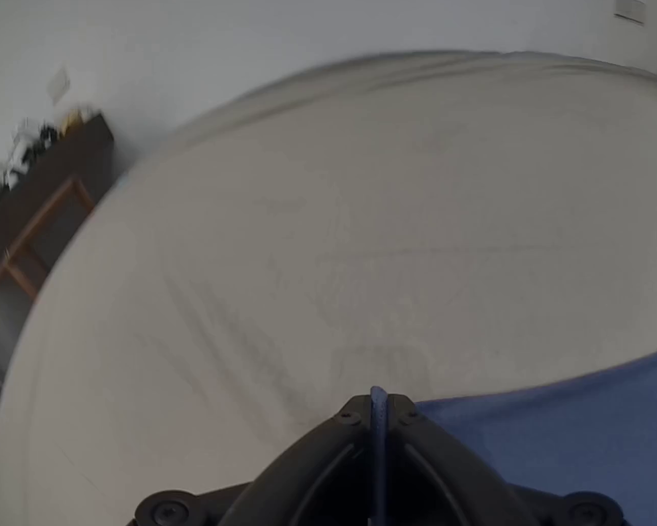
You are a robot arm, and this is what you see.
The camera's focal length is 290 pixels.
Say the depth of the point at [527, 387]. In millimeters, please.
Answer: Roughly 109mm from the viewpoint.
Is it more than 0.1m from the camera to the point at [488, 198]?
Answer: Yes.
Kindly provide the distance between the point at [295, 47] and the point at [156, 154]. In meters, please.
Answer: About 0.514m.
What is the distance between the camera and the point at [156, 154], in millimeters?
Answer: Its depth is about 731mm.
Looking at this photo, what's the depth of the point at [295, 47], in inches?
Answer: The camera is 28.7in from the point at [295, 47].
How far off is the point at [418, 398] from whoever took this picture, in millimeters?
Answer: Roughly 128mm.
